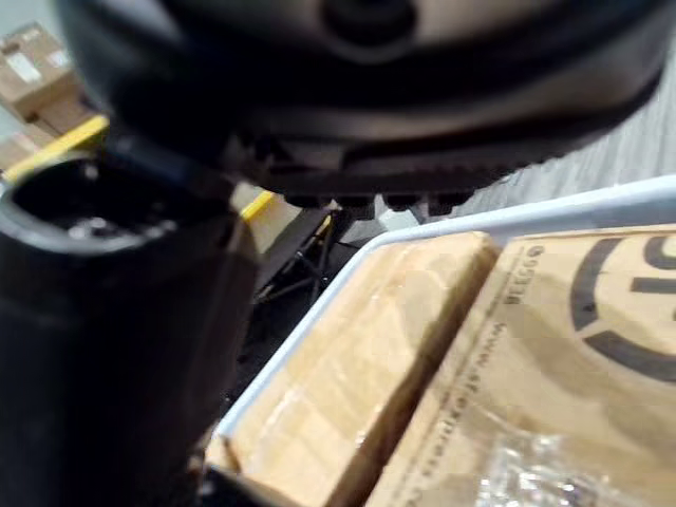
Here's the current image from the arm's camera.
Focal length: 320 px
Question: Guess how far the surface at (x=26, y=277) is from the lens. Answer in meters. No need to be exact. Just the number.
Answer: 0.05

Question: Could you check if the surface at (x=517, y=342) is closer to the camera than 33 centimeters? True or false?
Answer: True

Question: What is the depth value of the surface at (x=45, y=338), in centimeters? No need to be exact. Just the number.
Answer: 5

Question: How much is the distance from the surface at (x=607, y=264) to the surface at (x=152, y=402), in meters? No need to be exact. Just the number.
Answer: 0.21

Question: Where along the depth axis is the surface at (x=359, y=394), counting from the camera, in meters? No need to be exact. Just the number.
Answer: 0.21

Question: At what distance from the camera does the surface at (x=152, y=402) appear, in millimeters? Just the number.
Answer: 63

